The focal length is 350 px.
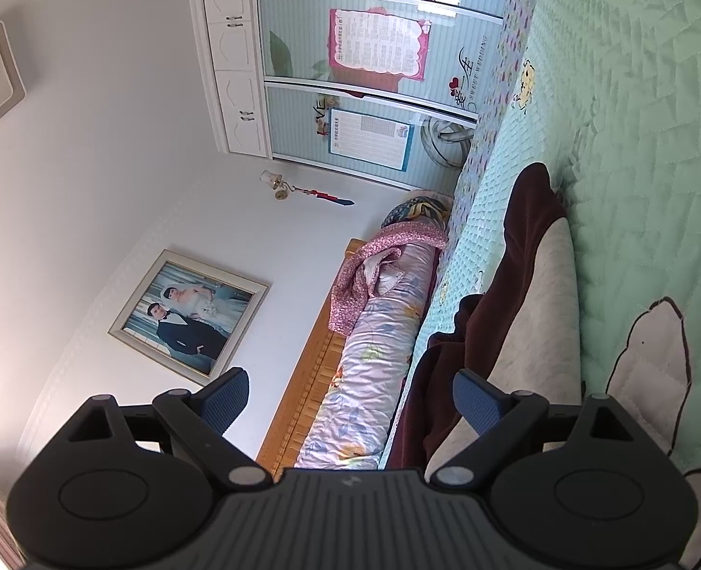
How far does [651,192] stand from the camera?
9.7cm

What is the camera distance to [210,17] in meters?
1.800

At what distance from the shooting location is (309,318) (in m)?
1.995

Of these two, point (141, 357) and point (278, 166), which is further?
point (278, 166)

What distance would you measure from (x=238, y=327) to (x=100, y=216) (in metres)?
1.178

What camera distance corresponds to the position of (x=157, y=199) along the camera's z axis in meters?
2.302

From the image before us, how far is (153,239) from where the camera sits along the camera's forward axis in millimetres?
2238

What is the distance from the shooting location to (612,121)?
137 millimetres

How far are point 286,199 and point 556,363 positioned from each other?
254.8cm

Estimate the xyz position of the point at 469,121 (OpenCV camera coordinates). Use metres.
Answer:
(0.749, -1.036, 1.978)

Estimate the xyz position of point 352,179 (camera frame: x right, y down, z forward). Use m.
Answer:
(0.013, -0.809, 2.652)

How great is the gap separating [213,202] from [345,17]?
1.612 metres

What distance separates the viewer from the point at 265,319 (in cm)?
197.8

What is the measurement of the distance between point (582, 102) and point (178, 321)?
7.009ft

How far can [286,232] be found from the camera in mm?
2341

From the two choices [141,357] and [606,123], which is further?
[141,357]

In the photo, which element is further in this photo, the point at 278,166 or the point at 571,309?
the point at 278,166
